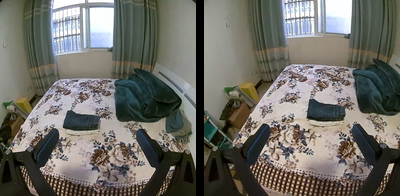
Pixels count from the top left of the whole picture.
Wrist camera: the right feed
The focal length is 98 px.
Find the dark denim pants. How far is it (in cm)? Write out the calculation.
Location: (325, 111)
Edge pixels: (308, 108), (344, 116)
Apparent span = √((344 - 308)² + (116 - 108)²) = 37 px
Physical span ≈ 29.8 cm
Depth = focal length × physical span / apparent span = 98 × 29.8 / 37 = 78.9 cm
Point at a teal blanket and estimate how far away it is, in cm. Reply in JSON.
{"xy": [383, 89], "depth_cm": 80.4}
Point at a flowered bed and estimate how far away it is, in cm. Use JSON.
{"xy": [297, 141], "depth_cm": 64.1}
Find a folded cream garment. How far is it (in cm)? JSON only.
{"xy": [326, 123], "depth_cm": 73.5}
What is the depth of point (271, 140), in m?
0.632
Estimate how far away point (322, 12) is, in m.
1.309
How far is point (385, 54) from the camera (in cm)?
130.6
